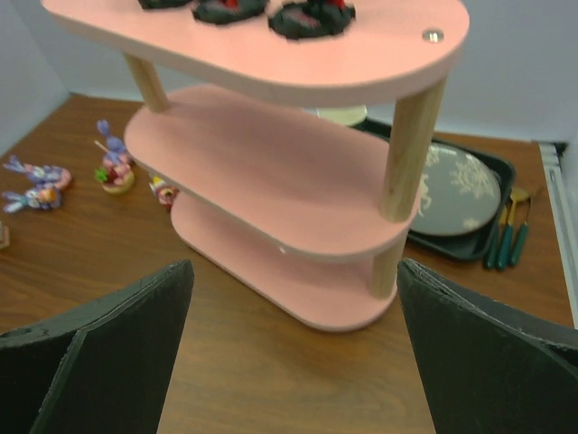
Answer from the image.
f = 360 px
Query: Which is nearer in depth, the surface at (470, 418) or the surface at (154, 224)?
Result: The surface at (470, 418).
Query: I'd like the distance from the camera to the surface at (446, 94). I need it in inches.
Result: 26.7 in.
Query: Which is more close to camera, the surface at (387, 344) or the surface at (223, 287)?
Result: The surface at (387, 344).
Query: For my depth test, please say which of the surface at (181, 132) and the surface at (284, 61) is the farther object.
Result: The surface at (181, 132).
Query: Could you tell me how far apart the surface at (181, 132) and the surface at (223, 287) really are (inches)?
Result: 9.0 in.
